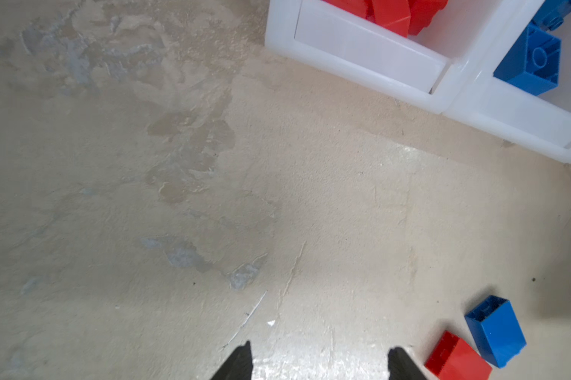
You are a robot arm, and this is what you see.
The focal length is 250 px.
If the robot was trying to centre the red lego seen at (455, 363), did its aim overshoot to the right? No.
Is the gripper's right side, from the camera's view, the side facing the red lego seen at (455, 363)? Yes.
